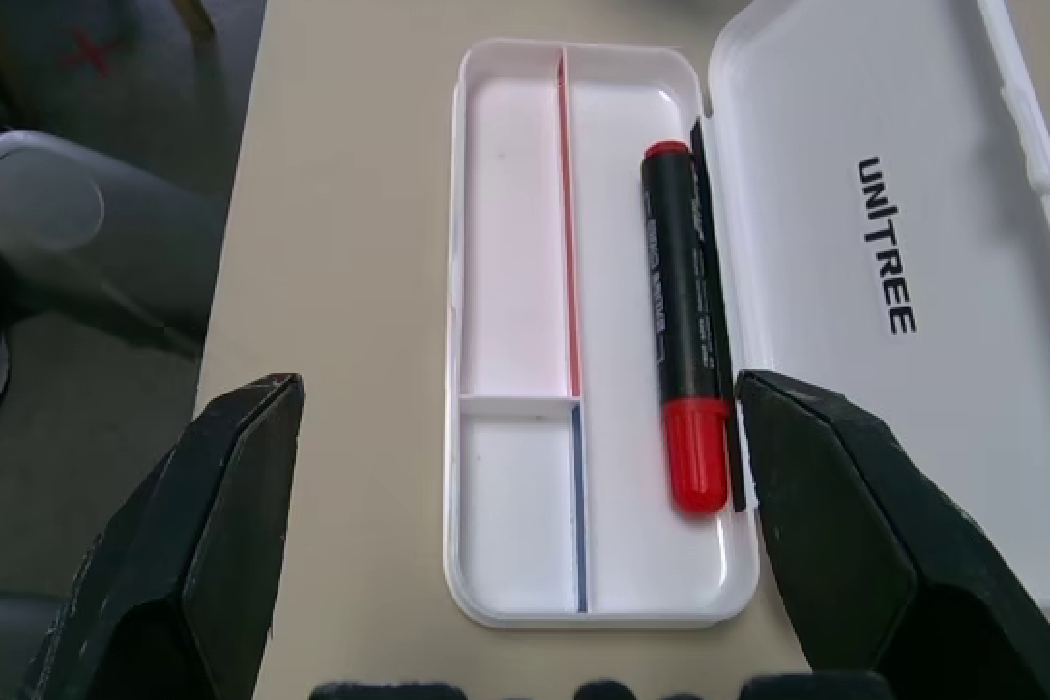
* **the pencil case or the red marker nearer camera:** the pencil case
